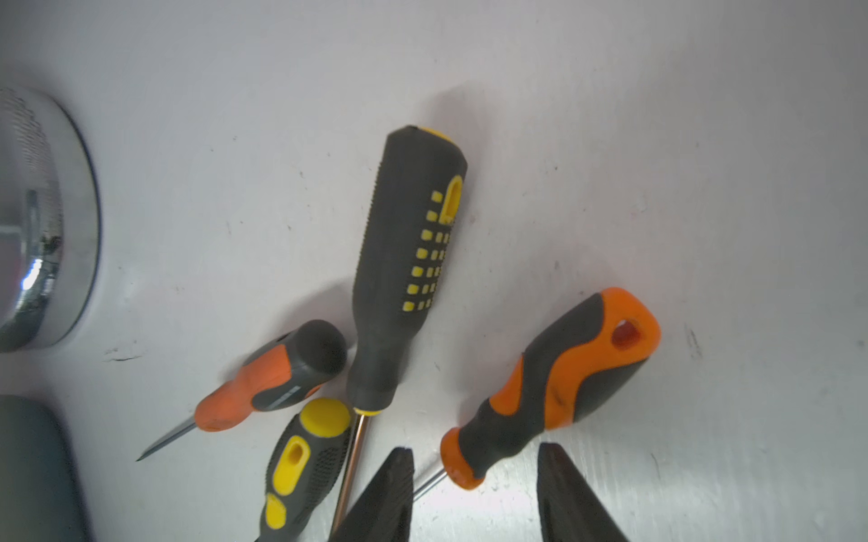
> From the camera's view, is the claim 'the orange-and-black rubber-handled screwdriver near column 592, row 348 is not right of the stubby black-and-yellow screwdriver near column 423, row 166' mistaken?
yes
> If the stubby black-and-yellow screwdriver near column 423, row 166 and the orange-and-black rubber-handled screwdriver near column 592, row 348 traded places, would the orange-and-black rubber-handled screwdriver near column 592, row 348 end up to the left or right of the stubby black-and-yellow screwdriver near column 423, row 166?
left
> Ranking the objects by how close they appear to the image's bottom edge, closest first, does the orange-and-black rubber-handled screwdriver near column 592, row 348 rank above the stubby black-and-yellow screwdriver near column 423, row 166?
yes
